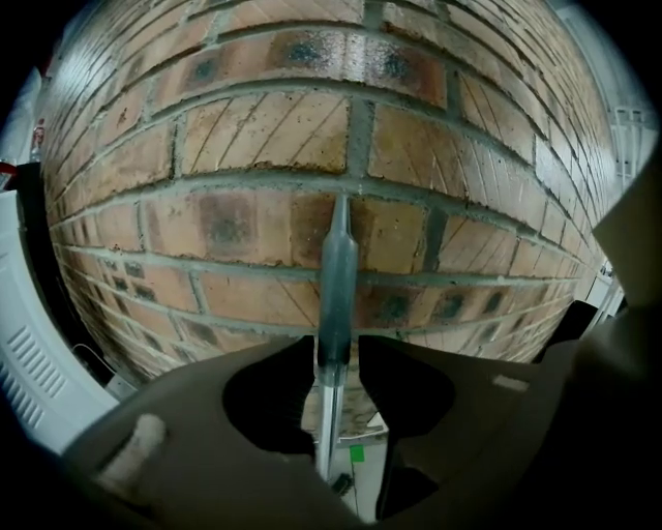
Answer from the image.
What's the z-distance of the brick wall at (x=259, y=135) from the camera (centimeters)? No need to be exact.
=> 7
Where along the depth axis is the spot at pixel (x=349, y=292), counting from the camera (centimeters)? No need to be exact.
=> 9
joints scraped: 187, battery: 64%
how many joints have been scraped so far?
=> 187 joints
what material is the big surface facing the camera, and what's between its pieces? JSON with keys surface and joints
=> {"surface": "brick", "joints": "grey mortar"}
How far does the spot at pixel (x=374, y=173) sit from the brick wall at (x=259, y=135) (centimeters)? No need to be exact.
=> 7
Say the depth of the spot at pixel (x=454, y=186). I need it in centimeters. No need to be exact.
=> 9
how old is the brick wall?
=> can't tell from the photo
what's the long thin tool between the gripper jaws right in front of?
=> the brick wall
